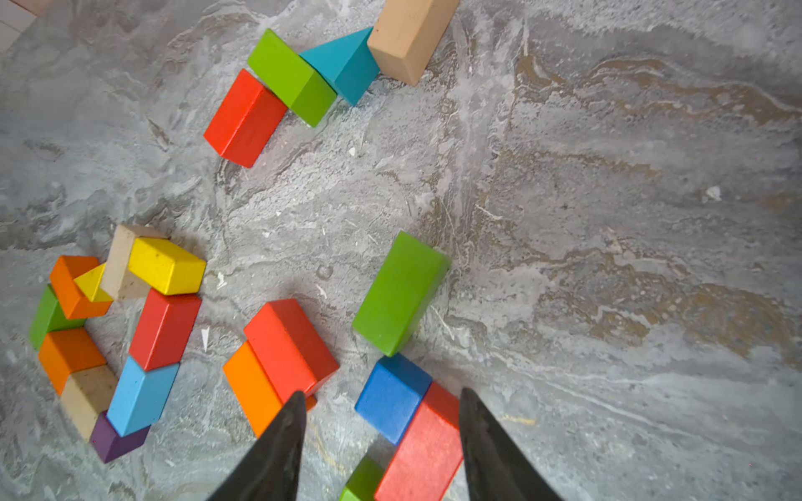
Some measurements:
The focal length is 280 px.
The red block near column 249, row 115: how long? No need to be exact.
Along its longest axis, the red block near column 249, row 115 measures 59 millimeters.
What's the straight distance from the green block near column 413, row 270 over to the tan block near column 410, row 26? No need to be exact.
A straight line from the green block near column 413, row 270 to the tan block near column 410, row 26 would be 133 millimeters long.
Which is at less depth: the red block near column 249, row 115 or the tan block near column 410, row 26?
Measured from the camera, the closer of the red block near column 249, row 115 and the tan block near column 410, row 26 is the tan block.
